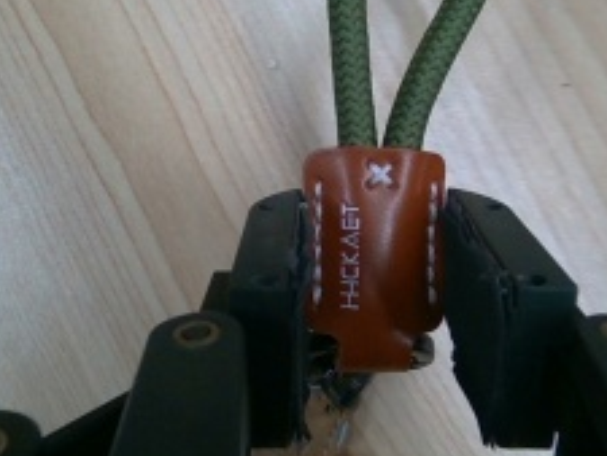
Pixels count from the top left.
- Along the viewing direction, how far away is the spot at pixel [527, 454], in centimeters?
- I'd say 14.1cm.
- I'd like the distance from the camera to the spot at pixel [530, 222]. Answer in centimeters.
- I'd say 14.3cm.
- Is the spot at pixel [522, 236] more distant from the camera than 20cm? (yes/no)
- No.
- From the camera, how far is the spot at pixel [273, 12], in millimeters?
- It's 145mm away.
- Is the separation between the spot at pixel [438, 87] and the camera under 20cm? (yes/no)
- Yes.
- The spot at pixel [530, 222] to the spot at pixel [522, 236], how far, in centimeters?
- Roughly 6.4cm.
